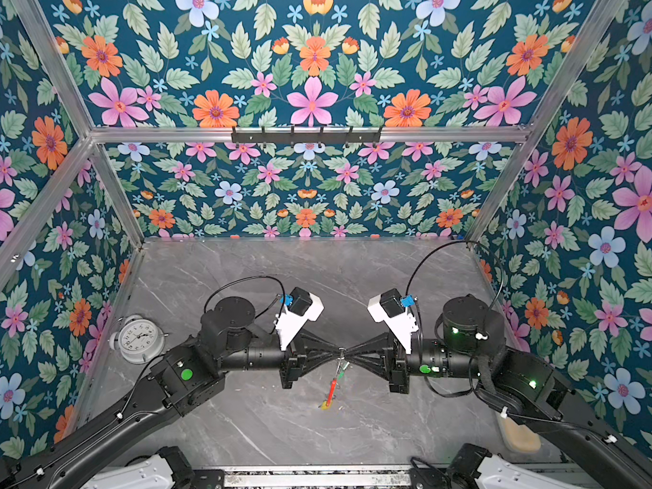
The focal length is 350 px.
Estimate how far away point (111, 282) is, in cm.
111.7
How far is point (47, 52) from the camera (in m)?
0.78
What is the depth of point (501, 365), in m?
0.48
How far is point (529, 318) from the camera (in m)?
0.99
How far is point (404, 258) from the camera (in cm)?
117.7
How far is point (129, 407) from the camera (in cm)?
45.0
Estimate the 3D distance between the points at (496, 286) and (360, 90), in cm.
76.1
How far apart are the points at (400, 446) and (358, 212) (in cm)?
71.5
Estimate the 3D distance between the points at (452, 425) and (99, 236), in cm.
109.1
